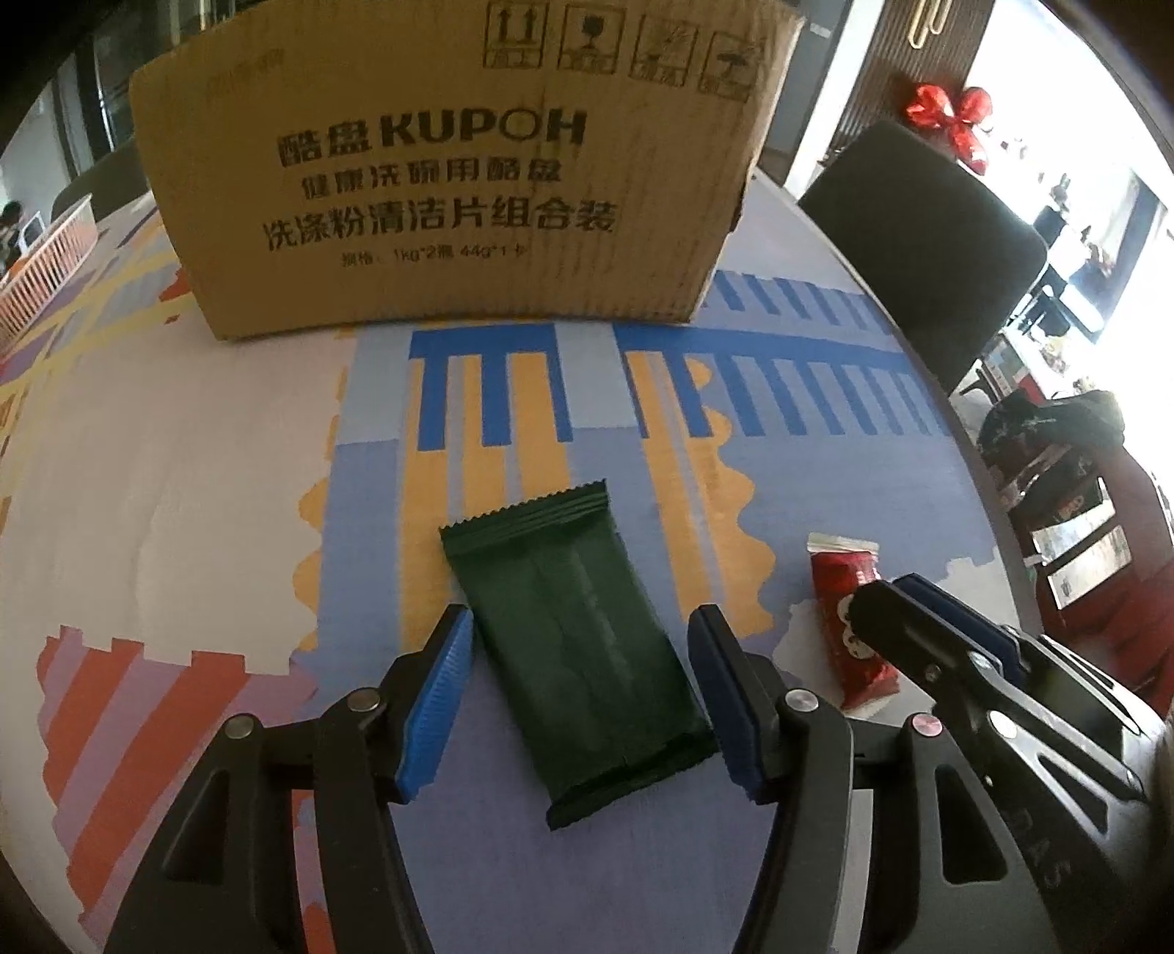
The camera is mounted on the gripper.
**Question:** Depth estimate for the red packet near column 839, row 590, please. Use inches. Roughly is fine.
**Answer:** About 5 in.

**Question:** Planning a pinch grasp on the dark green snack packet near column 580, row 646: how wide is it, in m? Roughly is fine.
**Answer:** About 0.05 m.

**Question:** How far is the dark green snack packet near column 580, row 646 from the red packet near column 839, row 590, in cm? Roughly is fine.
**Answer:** About 8 cm.

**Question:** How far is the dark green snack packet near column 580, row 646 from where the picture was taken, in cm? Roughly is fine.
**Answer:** About 11 cm.

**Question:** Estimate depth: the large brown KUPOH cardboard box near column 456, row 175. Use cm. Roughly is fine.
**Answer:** About 11 cm.

